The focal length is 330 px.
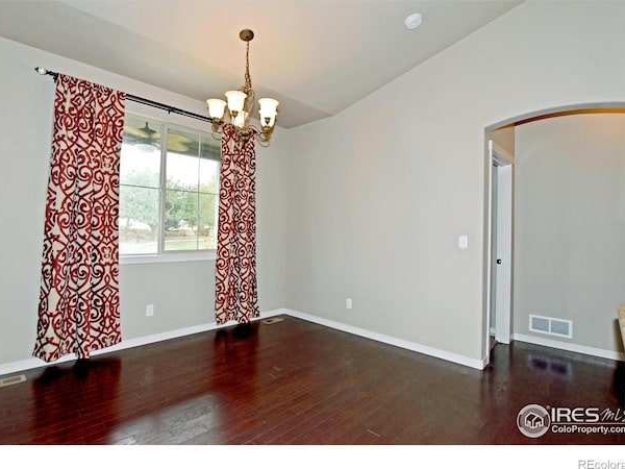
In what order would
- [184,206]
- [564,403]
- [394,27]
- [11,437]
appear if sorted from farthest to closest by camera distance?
1. [184,206]
2. [394,27]
3. [564,403]
4. [11,437]

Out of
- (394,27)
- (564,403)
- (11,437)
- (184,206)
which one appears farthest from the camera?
(184,206)

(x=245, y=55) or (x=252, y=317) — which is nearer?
(x=245, y=55)

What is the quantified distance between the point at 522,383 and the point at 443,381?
0.69m

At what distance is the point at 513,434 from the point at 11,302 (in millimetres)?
3968

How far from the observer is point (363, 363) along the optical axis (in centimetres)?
328

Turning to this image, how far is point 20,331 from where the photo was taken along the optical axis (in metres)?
2.89

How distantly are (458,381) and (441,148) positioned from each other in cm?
226

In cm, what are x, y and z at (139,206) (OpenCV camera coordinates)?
(-189, -30, 362)

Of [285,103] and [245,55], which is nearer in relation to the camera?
[245,55]

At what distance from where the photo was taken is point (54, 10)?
2.42 metres

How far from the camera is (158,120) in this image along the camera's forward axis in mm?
3729

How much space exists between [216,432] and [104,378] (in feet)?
4.38

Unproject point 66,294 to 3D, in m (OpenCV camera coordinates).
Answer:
(-2.17, 0.53, 2.93)

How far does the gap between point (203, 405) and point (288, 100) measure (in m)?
3.28

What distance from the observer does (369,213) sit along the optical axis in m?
4.11

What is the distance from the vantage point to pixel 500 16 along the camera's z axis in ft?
10.3

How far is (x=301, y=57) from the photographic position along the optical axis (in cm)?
329

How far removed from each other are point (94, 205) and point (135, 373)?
1.57 metres

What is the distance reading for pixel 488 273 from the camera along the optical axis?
3.29 meters

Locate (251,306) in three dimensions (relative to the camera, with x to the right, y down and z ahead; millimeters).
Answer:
(-798, 947, 4365)

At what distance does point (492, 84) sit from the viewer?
10.4 ft

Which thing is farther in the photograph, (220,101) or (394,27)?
(394,27)
